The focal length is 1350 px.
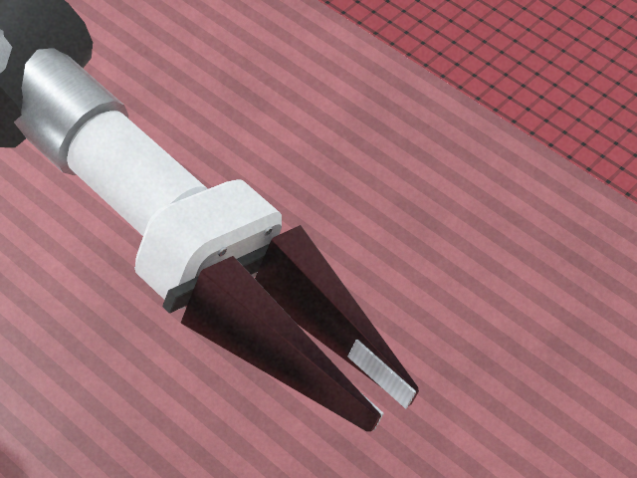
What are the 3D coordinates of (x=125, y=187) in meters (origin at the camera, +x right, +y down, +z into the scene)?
(-0.097, -0.026, 0.680)

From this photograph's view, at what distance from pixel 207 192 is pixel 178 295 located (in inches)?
2.51

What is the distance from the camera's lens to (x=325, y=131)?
1108mm

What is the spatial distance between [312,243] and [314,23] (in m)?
0.539

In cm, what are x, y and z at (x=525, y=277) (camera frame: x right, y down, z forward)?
(15.7, 2.9, 102.1)

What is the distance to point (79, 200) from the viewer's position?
41.79 inches

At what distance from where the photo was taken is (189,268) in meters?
0.645

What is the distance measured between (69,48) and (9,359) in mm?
319

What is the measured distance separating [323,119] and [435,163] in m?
0.102

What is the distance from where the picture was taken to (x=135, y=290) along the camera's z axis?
1.010m

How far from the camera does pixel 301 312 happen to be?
67.5 centimetres

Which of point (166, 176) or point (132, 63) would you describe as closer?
point (166, 176)

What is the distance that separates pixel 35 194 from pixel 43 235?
4.2 cm

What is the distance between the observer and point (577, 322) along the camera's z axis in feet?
3.269

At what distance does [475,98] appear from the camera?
2384 millimetres

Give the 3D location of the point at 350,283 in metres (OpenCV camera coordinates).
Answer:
(0.024, 0.033, 1.016)

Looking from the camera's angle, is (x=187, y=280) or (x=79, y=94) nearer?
(x=187, y=280)

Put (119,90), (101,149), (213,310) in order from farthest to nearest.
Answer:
(119,90)
(101,149)
(213,310)

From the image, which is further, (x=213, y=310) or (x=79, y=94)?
(x=79, y=94)

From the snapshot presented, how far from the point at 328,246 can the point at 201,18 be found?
275 millimetres

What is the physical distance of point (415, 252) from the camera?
1.034 metres

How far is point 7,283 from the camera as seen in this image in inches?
39.86

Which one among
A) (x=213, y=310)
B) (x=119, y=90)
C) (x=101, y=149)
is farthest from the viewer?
(x=119, y=90)
